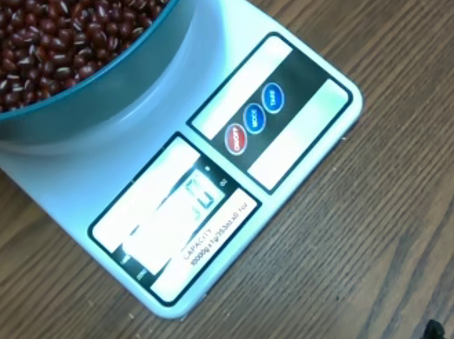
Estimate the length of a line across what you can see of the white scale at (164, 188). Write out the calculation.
True span ≈ 15.1 cm
Edges: (73, 237), (275, 21)
Apparent span = √((275 - 73)² + (237 - 21)²) = 296 px
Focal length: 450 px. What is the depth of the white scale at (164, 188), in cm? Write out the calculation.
Depth = focal length · true span / apparent span = 450 · 15.1 / 296 = 23.0 cm
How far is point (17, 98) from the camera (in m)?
0.200
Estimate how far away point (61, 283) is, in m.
0.234
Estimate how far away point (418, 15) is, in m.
0.251
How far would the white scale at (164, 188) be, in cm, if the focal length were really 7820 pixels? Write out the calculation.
Depth = focal length · true span / apparent span = 7820 · 15.1 / 296 = 398.9 cm
